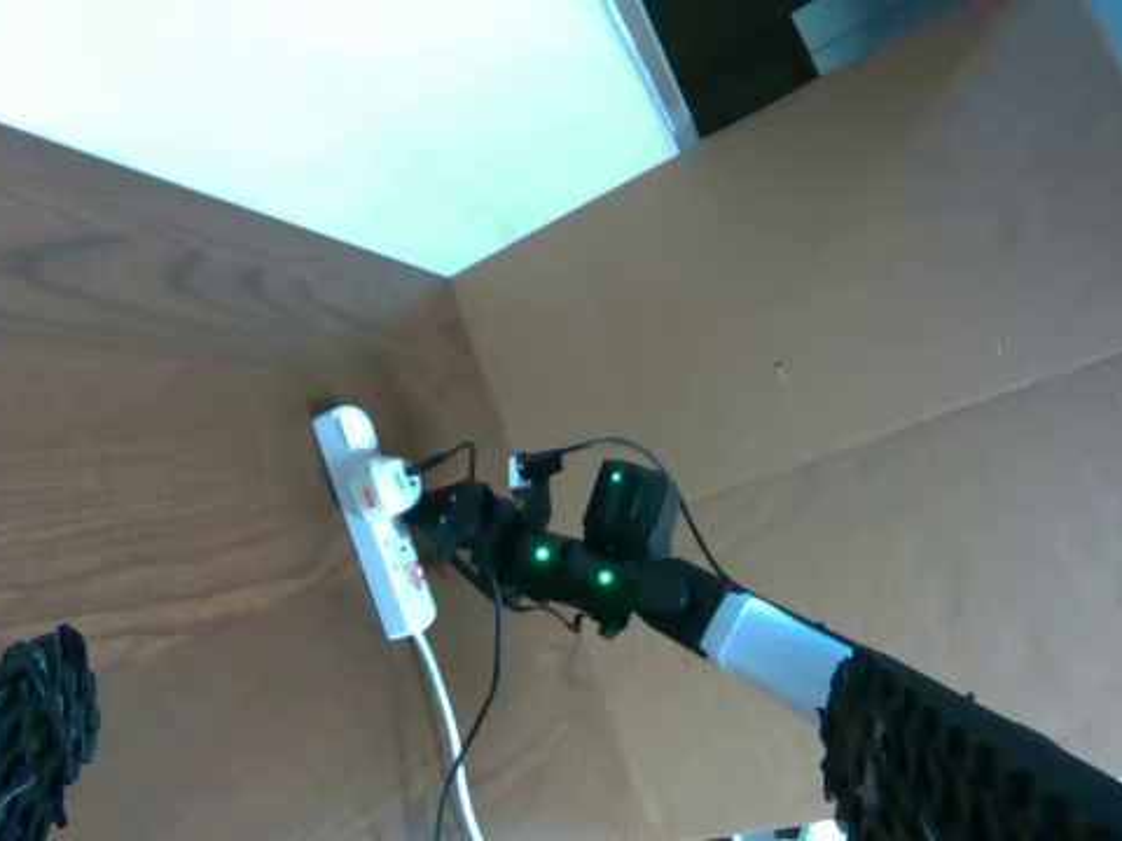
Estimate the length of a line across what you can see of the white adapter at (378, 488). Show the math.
Physical size ≈ 20.2 cm
Edges: (349, 408), (428, 625)
Apparent size = √((428 - 349)² + (625 - 408)²) = 231 px
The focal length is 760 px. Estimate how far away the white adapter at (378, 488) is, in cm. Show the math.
Depth = focal length × physical size / apparent size = 760 × 20.2 / 231 = 66.5 cm
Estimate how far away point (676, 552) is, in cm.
95.3
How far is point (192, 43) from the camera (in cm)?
48.2
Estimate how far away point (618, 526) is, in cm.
60.5
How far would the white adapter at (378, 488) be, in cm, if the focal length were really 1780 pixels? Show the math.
Depth = focal length × physical size / apparent size = 1780 × 20.2 / 231 = 155.7 cm
